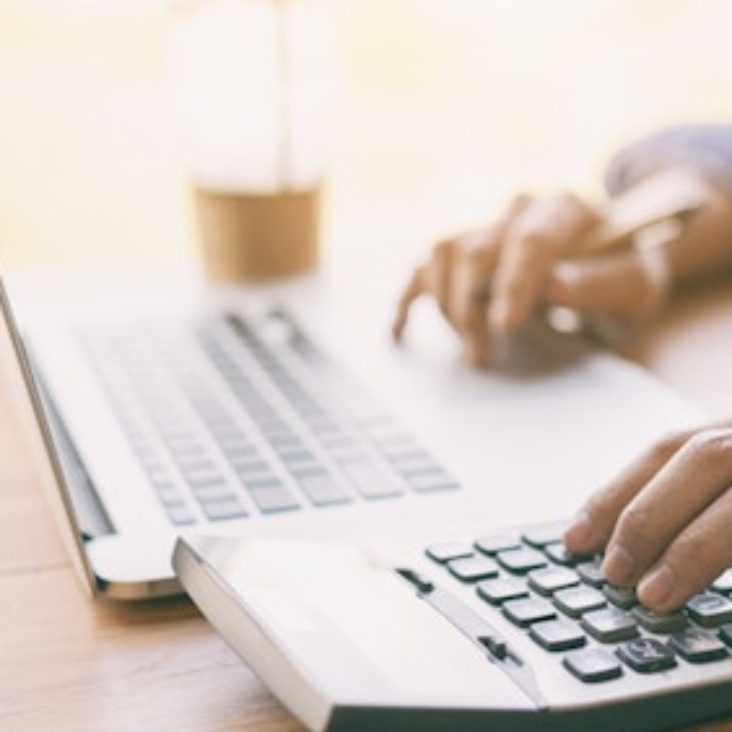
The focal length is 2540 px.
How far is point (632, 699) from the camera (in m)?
0.645
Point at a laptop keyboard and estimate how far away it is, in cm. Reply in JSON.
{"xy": [253, 419], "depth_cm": 86.2}
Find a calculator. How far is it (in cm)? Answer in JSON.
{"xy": [491, 639], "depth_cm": 66.6}
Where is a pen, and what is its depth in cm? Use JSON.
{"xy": [645, 216], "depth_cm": 103.7}
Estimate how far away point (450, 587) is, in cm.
69.6
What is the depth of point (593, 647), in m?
0.664
